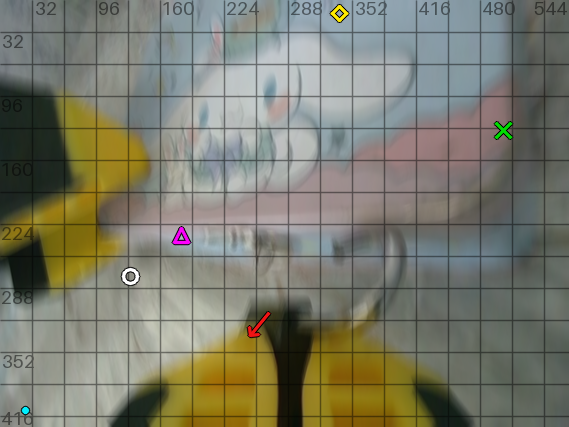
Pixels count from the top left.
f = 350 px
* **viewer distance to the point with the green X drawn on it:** 0.064 m
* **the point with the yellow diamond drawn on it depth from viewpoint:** 0.097 m
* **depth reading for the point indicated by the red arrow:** 0.084 m
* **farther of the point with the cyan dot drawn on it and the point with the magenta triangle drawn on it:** the point with the cyan dot drawn on it
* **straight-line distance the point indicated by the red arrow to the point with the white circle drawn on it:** 0.225 m
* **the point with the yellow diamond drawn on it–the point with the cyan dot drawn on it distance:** 0.419 m
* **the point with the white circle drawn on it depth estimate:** 0.276 m
